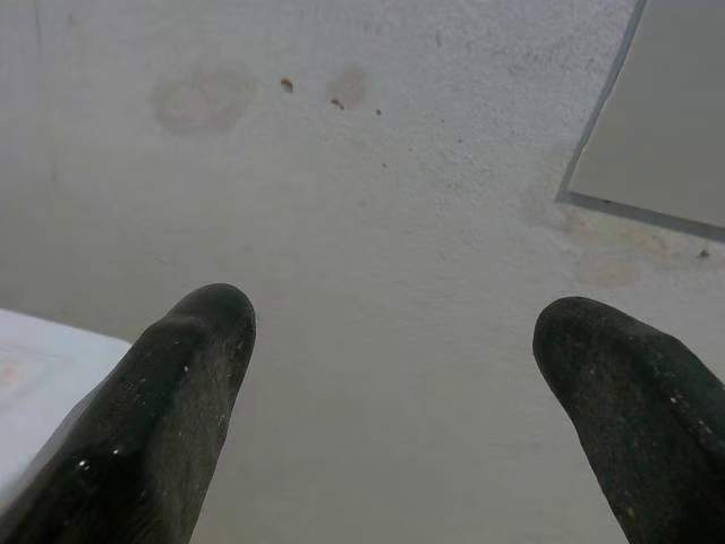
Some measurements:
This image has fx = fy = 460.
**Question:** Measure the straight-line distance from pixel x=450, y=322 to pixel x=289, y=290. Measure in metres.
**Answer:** roughly 0.122 metres

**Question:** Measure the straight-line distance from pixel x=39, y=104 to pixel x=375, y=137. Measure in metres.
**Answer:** roughly 0.245 metres

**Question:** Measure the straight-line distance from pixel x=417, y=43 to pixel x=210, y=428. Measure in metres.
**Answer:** roughly 0.248 metres

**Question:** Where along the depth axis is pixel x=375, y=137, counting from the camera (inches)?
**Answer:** 11.4 inches.

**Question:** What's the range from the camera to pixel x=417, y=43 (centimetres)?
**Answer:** 26.2 centimetres from the camera.

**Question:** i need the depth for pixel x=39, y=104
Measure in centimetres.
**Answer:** 32.5 centimetres.

